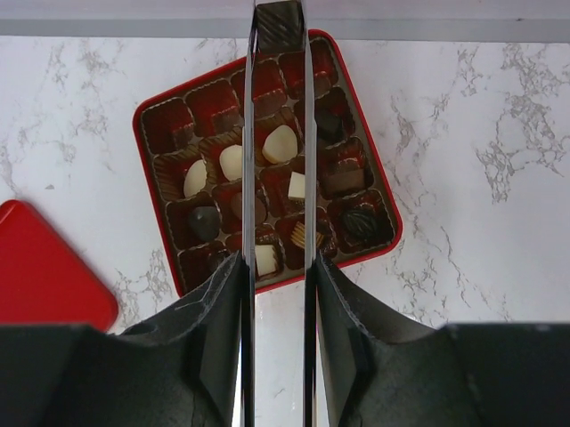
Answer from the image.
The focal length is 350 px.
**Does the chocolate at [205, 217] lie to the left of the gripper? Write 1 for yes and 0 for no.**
1

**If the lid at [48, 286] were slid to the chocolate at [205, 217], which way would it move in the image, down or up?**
up

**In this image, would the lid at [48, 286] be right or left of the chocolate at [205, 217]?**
left

